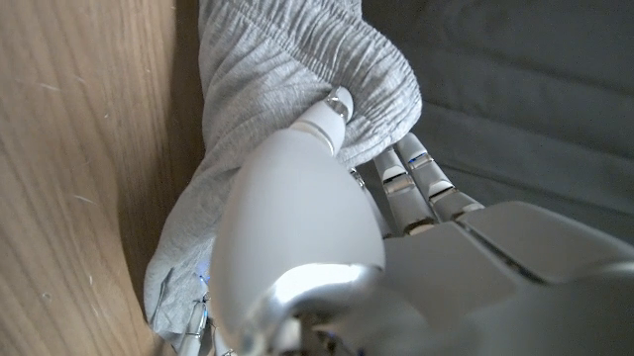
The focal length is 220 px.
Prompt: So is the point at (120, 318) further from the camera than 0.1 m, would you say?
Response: Yep.

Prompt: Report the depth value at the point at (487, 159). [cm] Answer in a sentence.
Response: From where the picture was taken, the point at (487, 159) is about 44.5 cm away.

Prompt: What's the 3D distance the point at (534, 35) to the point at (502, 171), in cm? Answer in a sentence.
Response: The point at (534, 35) and the point at (502, 171) are 21.8 cm apart.

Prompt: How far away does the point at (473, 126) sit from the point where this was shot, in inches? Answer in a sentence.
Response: The point at (473, 126) is at a depth of 17.1 in.

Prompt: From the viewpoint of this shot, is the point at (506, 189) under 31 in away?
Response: Yep.

